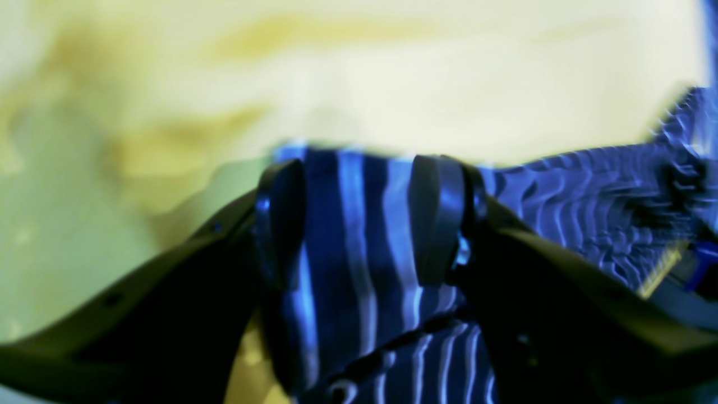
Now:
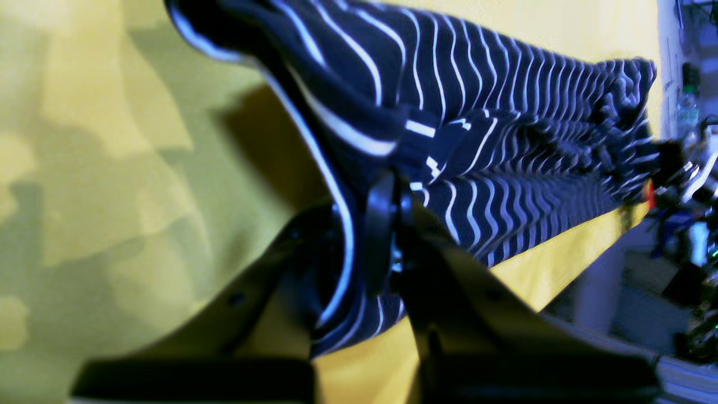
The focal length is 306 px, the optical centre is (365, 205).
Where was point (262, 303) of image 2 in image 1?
on the gripper
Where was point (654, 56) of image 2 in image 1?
[701, 79]
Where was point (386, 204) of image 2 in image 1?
moved
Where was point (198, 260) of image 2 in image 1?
out of view
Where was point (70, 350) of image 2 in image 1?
out of view
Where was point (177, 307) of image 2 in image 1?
out of view
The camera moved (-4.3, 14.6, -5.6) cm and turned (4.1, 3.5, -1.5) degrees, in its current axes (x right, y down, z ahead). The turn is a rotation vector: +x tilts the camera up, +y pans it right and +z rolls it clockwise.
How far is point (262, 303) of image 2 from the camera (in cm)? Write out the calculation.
In image 1: it moves with the camera, so can't triangulate
Depth by eye ≈ 6.3 cm
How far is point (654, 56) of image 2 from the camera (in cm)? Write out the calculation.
In image 1: (701, 79)
Lens distortion: too large to triangulate
Depth by eye ≈ 63.7 cm
